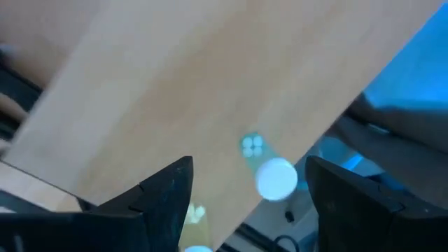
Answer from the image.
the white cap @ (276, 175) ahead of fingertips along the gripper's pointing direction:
2.7 cm
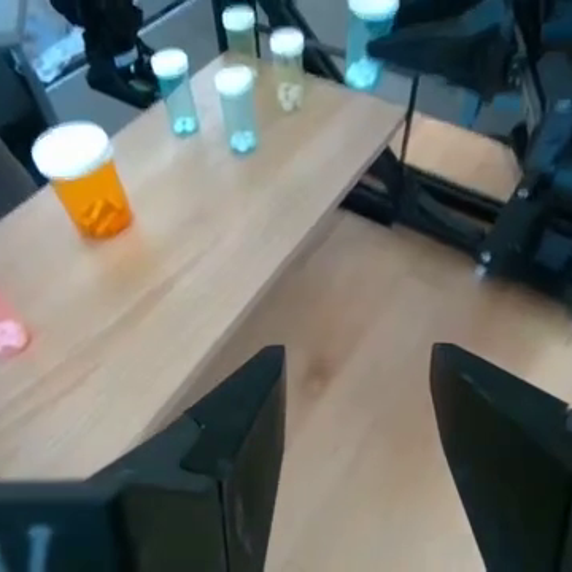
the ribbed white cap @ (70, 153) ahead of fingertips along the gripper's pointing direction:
22.3 cm
